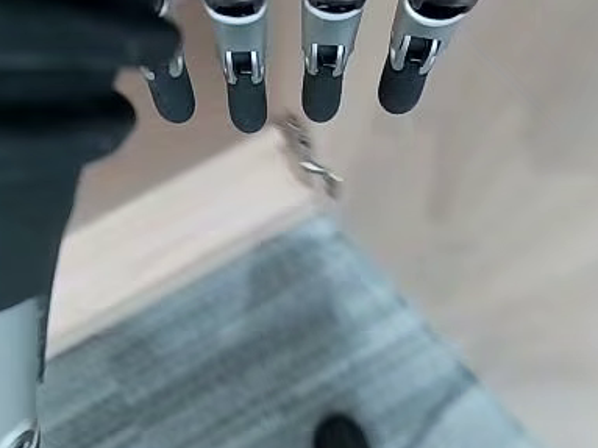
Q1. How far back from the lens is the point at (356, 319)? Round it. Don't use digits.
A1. Sixty-four centimetres

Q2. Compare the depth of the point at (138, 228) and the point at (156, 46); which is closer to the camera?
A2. The point at (156, 46)

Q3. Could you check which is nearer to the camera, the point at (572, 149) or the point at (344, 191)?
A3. The point at (572, 149)

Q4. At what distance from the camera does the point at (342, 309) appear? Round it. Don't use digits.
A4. Sixty-four centimetres

